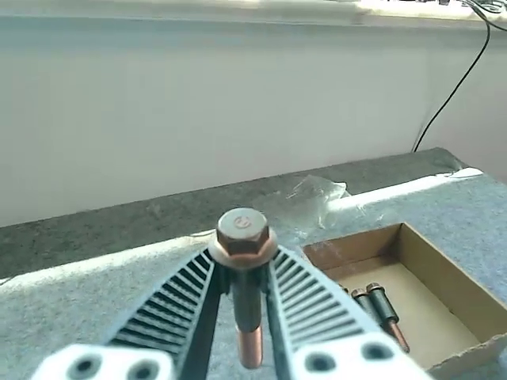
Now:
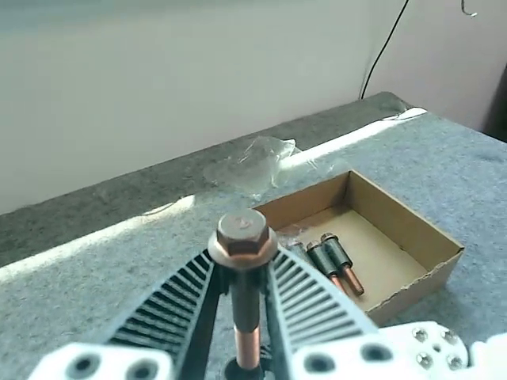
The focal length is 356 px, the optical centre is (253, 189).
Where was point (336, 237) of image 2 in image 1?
[382, 289]
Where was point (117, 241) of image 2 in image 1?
[165, 258]
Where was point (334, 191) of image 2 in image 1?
[384, 240]
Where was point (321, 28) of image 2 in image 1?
[384, 79]
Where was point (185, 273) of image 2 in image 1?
on the gripper
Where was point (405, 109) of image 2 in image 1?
[460, 168]
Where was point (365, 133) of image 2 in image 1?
[417, 186]
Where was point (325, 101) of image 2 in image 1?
[377, 149]
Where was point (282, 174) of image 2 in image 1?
[330, 216]
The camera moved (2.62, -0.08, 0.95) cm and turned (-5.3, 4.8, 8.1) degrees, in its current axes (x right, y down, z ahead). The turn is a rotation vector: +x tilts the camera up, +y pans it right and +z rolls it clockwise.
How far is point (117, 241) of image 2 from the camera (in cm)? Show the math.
Match in image 1: (165, 258)
Lens distortion: small
Corrected for the turn = (165, 258) rotated by (5.3, -4.8, -8.1) degrees = (143, 239)
Shift in x = 143 - 117 = 26 px
Pixels from centre = 143 - 253 = -110 px
Depth = (focal length * move right - pixels from centre * move ahead) / shift = (356 * 2.62 - (-110) * 0.95) / 26 = (932.72 - (-104.5)) / 26 = 1037.22 / 26 = 39.9 cm
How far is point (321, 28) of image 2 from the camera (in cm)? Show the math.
Match in image 1: (384, 79)
Lens distortion: small
Corrected for the turn = (384, 79) rotated by (5.3, -4.8, -8.1) degrees = (336, 29)
Shift in x = 336 - 321 = 15 px
Pixels from centre = 336 - 253 = 83 px
Depth = (focal length * move right - pixels from centre * move ahead) / shift = (356 * 2.62 - 83 * 0.95) / 15 = (932.72 - 78.85) / 15 = 853.87 / 15 = 56.9 cm
